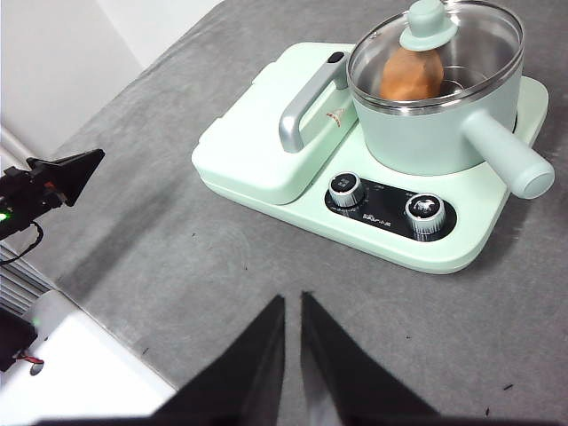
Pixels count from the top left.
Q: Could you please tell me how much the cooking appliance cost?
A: Sorry, I can't tell from the photo.
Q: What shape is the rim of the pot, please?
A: The rim of the pot is round.
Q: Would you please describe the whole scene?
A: A pale green cooking appliance with two knobs sits on a dark grey surface, with a matching pot on its right side and a metal-handled section on its left. The pot has a see-through lid, and something orange-brown is visible there. Part of a black device shows at the left edge, and a blurry dark shape is at the bottom.
